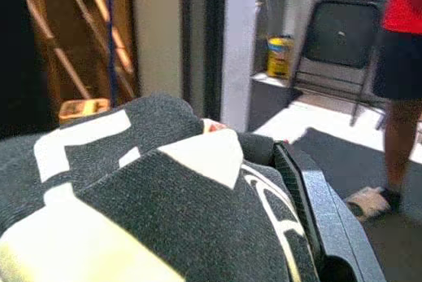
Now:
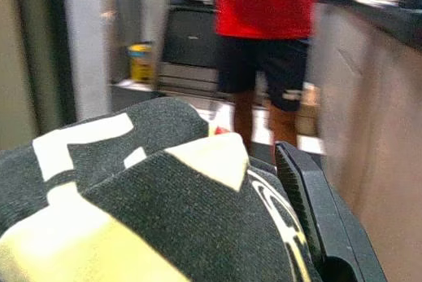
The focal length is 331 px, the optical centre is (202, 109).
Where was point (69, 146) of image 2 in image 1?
on the gripper
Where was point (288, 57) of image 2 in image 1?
out of view
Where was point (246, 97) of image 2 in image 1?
[408, 105]
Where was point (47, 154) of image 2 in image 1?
on the gripper
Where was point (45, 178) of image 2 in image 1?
on the gripper
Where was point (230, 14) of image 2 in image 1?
[407, 6]
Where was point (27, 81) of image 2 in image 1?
[182, 67]
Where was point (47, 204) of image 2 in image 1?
on the gripper
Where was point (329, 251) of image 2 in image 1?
on the gripper
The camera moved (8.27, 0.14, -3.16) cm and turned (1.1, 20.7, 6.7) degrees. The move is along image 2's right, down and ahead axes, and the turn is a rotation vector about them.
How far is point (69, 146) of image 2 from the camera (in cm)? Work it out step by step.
Same point in image 1: it moves with the camera, so can't triangulate
Estimated depth: about 8.4 cm
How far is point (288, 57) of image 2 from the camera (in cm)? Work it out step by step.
Same point in image 1: out of view, so can't triangulate
Estimated depth: about 106.3 cm
